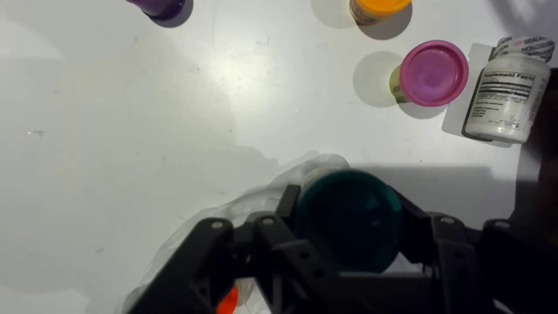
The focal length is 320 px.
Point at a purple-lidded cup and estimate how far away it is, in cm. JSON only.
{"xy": [433, 70], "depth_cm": 24.9}
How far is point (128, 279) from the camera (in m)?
0.335
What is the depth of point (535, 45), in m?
0.252
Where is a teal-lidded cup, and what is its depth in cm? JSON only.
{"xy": [349, 213], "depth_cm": 15.1}
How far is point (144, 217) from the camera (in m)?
0.326
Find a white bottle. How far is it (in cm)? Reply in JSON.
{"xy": [516, 73], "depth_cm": 25.5}
